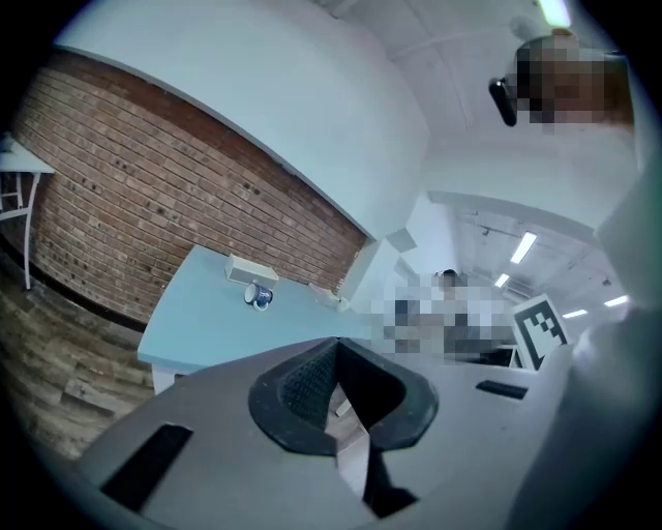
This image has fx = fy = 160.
(1) How much further from the camera does point <369, 267> appear to be than point <271, 249>?
Solution: Approx. 39.2 cm.
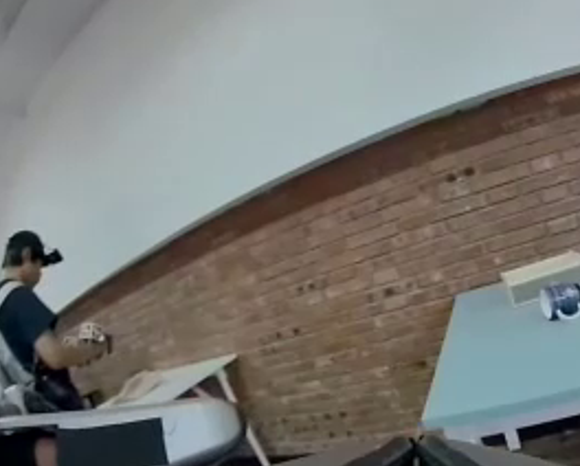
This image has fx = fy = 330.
(2) How much further from the camera does point <321, 108> appear to be than point <157, 460>?
Solution: Approx. 113.8 cm.
